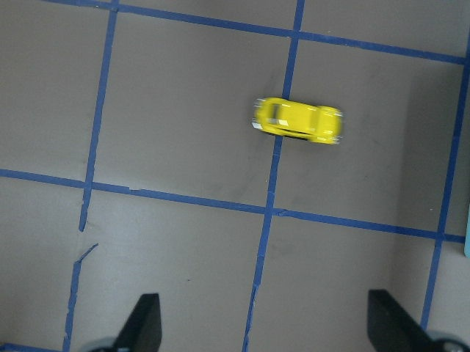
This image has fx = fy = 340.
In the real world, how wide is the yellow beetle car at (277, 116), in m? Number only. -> 0.046
